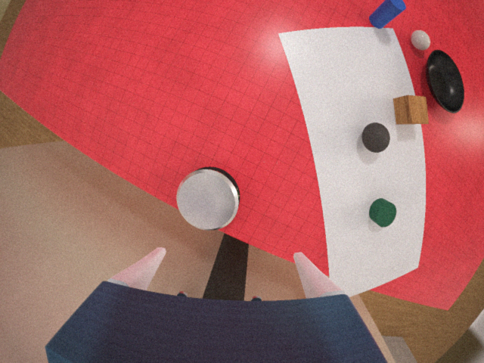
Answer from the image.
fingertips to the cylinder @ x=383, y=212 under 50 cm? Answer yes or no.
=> Yes
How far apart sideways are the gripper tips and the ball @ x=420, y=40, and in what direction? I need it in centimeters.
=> 30.6 cm right
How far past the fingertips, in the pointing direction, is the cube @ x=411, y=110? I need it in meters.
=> 0.094 m
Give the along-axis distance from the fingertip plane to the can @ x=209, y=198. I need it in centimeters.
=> 12.0 cm
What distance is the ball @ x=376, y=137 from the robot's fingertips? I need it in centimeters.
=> 23.0 cm
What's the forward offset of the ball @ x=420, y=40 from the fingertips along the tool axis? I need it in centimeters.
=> 10.1 cm
